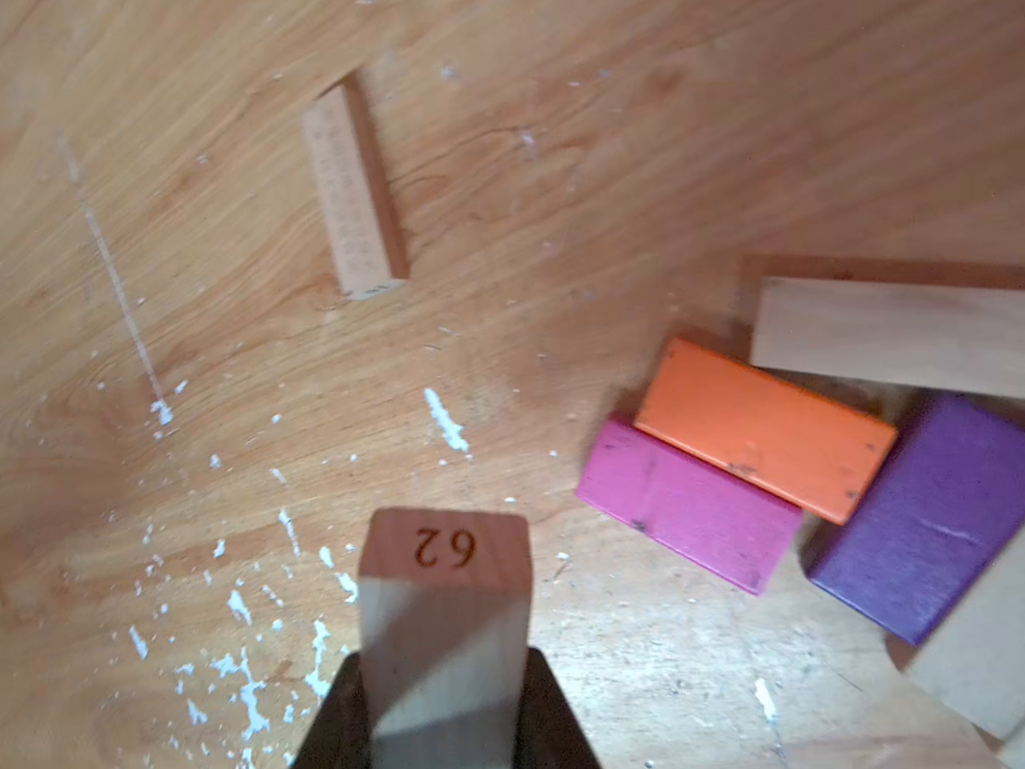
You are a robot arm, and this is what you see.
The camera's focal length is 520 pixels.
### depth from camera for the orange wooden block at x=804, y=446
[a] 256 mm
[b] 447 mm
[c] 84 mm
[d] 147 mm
d

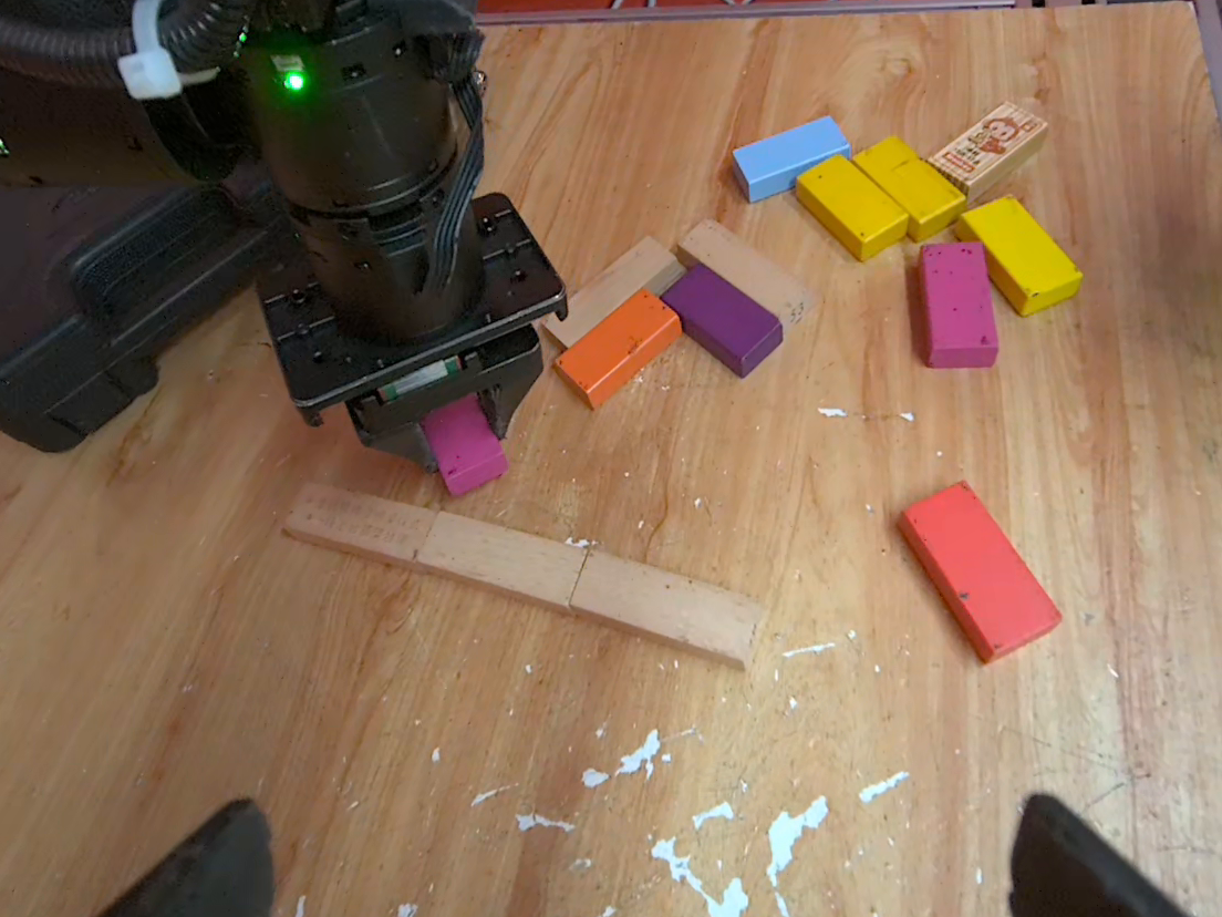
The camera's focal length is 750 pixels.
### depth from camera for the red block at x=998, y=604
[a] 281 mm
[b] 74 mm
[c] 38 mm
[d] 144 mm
a

